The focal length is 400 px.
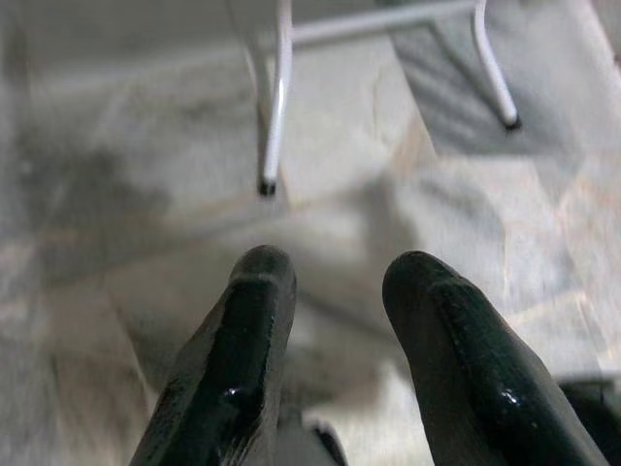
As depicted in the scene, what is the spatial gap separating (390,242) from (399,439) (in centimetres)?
32.1

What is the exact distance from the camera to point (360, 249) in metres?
0.68

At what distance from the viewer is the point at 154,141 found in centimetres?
67.4

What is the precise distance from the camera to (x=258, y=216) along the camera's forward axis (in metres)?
0.66

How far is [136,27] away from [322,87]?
1.248ft

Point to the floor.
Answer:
[115, 195]

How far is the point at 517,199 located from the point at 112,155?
2.441 ft

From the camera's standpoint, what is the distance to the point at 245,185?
67.0cm

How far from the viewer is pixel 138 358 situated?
0.60 meters

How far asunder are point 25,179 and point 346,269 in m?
0.55

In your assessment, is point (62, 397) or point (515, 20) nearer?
point (62, 397)

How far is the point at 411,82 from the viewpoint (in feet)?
2.49

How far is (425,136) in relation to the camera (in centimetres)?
74.2

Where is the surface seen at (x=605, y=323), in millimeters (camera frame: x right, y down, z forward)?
(550, 171, 735)

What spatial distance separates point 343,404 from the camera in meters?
0.62

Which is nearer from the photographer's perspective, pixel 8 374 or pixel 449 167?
pixel 8 374

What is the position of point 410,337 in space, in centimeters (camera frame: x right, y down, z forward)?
(2.1, 2.3, 8.6)
